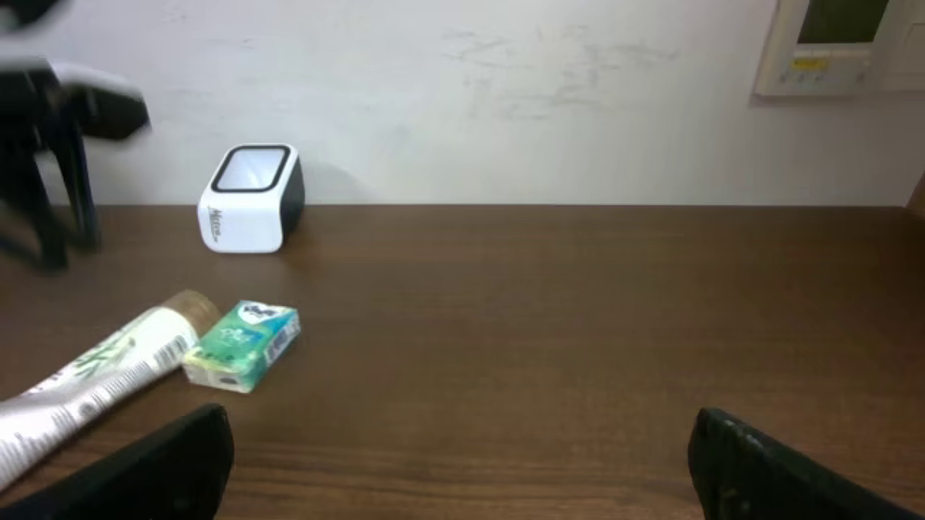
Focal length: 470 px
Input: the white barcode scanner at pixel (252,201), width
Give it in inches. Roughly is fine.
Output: around 4 in
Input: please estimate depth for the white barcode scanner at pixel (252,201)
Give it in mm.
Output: around 494 mm
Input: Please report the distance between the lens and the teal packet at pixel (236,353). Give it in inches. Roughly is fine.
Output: around 13 in
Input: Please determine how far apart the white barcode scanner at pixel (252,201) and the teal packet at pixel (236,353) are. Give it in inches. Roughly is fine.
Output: around 9 in
